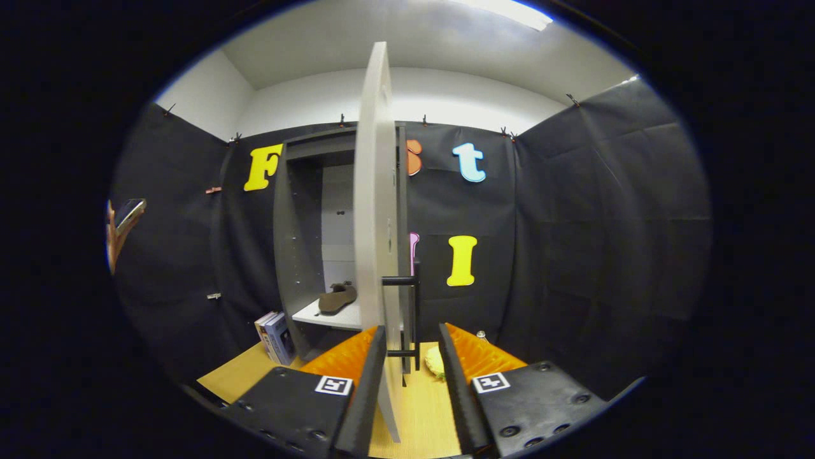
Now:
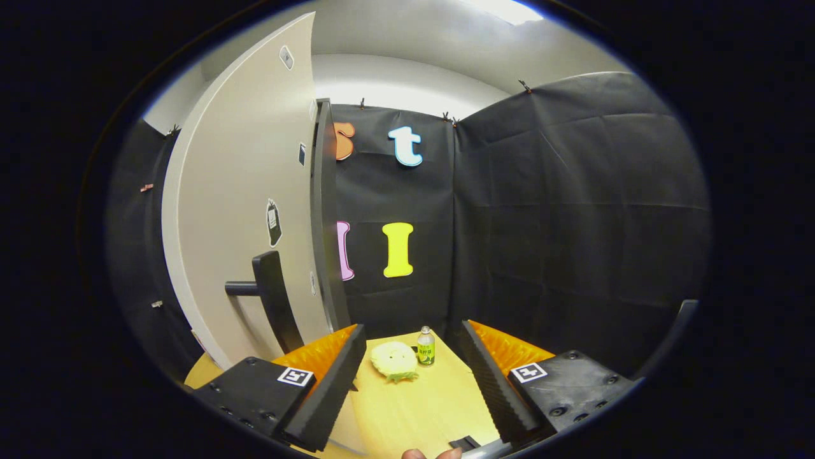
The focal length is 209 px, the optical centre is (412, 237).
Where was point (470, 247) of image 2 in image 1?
[530, 261]
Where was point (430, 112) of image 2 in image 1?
[489, 127]
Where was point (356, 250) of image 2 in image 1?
[424, 260]
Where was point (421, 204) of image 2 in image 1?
[485, 218]
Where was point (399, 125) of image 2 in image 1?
[462, 142]
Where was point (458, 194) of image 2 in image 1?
[520, 209]
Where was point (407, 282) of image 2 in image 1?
[467, 291]
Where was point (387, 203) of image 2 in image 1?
[453, 217]
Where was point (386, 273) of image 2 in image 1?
[449, 282]
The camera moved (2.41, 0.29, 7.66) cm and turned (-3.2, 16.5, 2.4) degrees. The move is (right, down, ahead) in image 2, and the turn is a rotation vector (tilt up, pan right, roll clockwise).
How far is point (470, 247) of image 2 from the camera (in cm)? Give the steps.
In image 1: (530, 261)
Lens distortion: too large to triangulate
Depth ≈ 106.9 cm
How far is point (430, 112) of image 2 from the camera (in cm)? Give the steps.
In image 1: (489, 127)
Lens distortion: too large to triangulate
Depth ≈ 105.9 cm
